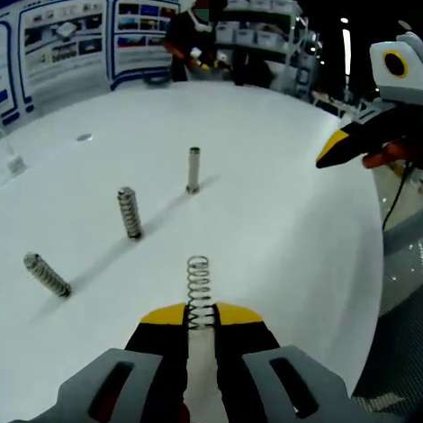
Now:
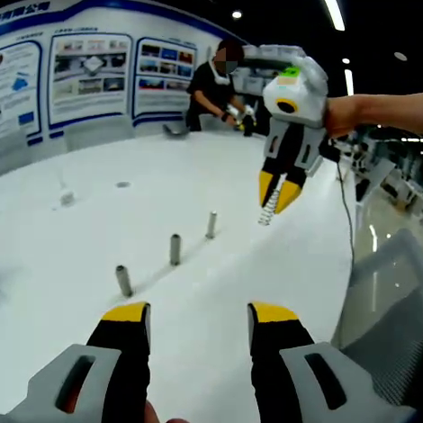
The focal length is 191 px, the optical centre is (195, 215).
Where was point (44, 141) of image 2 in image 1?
[21, 116]
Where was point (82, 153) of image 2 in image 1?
[51, 116]
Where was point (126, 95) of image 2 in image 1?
[104, 56]
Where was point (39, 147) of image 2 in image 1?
[15, 123]
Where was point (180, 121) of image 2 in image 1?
[166, 76]
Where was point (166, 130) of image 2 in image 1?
[146, 79]
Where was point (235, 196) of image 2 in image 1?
[227, 138]
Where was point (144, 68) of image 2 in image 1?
[122, 27]
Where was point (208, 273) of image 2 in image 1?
[188, 249]
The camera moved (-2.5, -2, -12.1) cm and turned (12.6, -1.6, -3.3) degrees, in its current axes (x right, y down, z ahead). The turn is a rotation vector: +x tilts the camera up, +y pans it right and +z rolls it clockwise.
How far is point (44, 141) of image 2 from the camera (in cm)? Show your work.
Match in image 1: (21, 116)
Lens distortion: too large to triangulate
Depth by eye ≈ 138.9 cm
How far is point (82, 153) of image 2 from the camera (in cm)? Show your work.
Match in image 1: (51, 116)
Lens distortion: too large to triangulate
Depth by eye ≈ 78.0 cm
